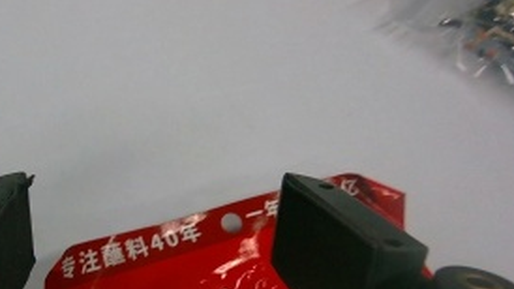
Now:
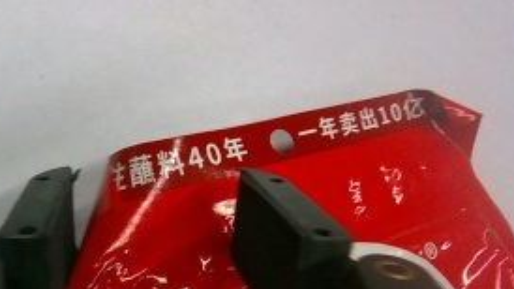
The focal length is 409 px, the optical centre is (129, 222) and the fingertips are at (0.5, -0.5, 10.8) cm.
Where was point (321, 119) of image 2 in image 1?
[266, 202]
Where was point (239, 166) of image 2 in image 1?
[193, 246]
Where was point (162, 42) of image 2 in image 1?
[151, 143]
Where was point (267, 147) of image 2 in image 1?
[218, 228]
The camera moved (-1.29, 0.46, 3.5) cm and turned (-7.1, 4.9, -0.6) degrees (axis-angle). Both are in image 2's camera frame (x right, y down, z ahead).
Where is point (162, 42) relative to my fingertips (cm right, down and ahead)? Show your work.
Same point in image 1: (151, 143)
Lens distortion: small
Without the rotation = (151, 143) rotated by (7.1, -4.9, 0.6) degrees = (117, 89)
Shift in y = 89 - 42 = 47 px
Pixels from centre = 89 - 222 = -133 px
Depth = (focal length × move down - pixels from centre × move ahead) / shift = (409 × 0.46 - (-133) × 3.5) / 47 = (188.14 - (-465.5)) / 47 = 653.64 / 47 = 13.9 cm
Right of the camera = (x - centre x) × depth / focal length = (162 - 129) × 13.9 / 409 = 1.1 cm
Down from the camera = (y - centre y) × depth / focal length = (42 - 222) × 13.9 / 409 = -6.1 cm
Offset = (right, down, depth) - fingertips = (1.1, -6.1, 13.9) - (0.5, -0.5, 10.8) = (0.6, -5.6, 3.1) cm
Between the fingers? no
